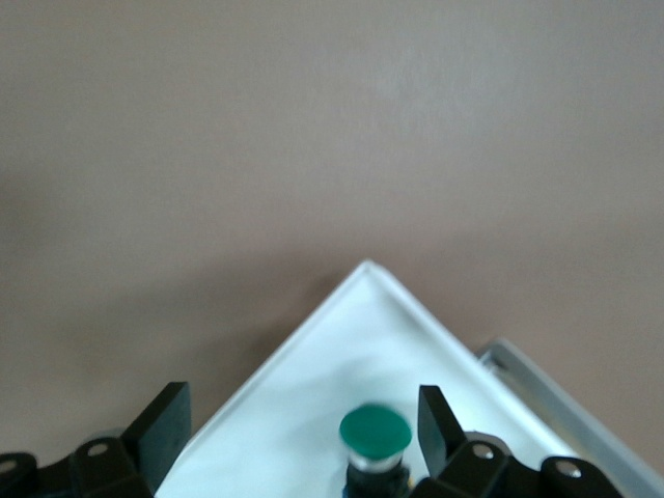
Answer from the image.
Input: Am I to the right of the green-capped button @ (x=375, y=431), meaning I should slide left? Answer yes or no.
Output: No
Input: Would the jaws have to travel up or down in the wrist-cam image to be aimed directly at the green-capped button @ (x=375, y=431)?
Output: Shift down, then it points at the green-capped button @ (x=375, y=431).
